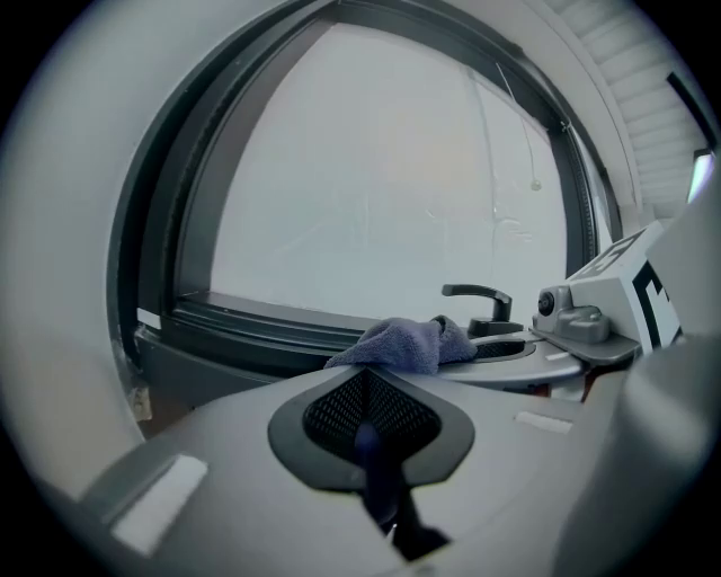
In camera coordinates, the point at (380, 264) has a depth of 21.7 centimeters.
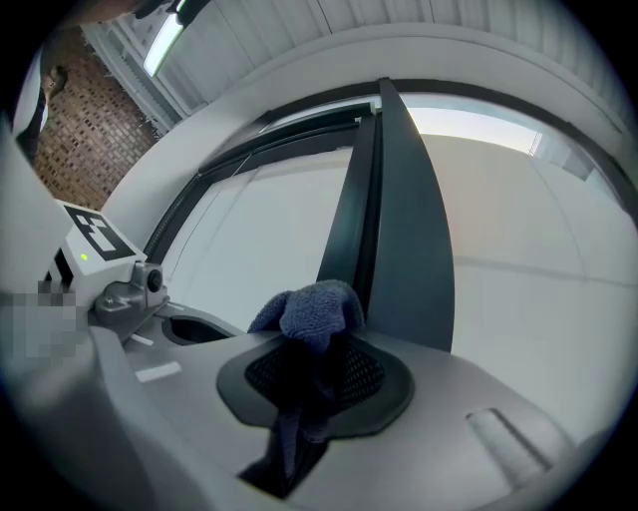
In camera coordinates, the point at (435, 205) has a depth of 12.5 centimeters.
